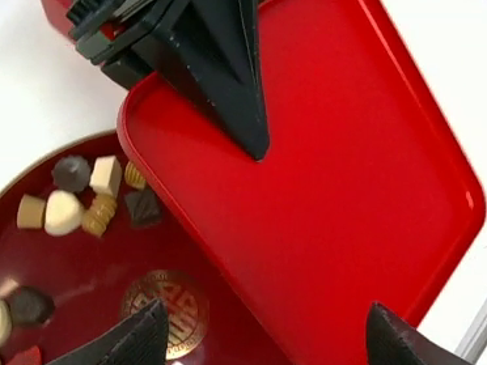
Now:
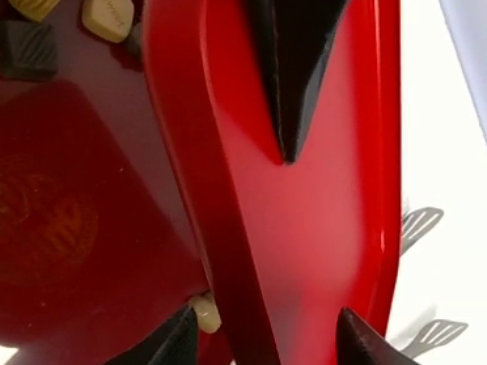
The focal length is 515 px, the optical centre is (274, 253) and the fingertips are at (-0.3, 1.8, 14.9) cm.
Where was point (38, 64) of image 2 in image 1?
[145, 213]
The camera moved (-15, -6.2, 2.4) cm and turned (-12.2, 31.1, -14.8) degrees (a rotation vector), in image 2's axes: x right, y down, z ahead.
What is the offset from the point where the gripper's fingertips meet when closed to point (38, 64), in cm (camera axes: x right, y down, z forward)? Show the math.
In image 1: (145, 213)
Lens distortion: small
Without the rotation = (145, 213) rotated by (12.2, -31.1, 14.8) degrees = (-220, -35)
Shift in x = -220 - 38 = -258 px
Pixels from centre = -220 - 274 = -494 px
Depth = (focal length * move right - pixels from centre * move ahead) / shift = (515 * (-15) - (-494) * 2.4) / (-258) = (-7725 - (-1185.6)) / (-258) = -6539.4 / (-258) = 25.3 cm
Right of the camera: about -11.7 cm
Down from the camera: about -9.4 cm
Offset = (right, down, depth) - fingertips = (-11.7, -9.4, 25.3) - (-0.3, 1.8, 14.9) = (-11.4, -11.2, 10.4) cm
If I closed now, would that point be between the fingertips? no
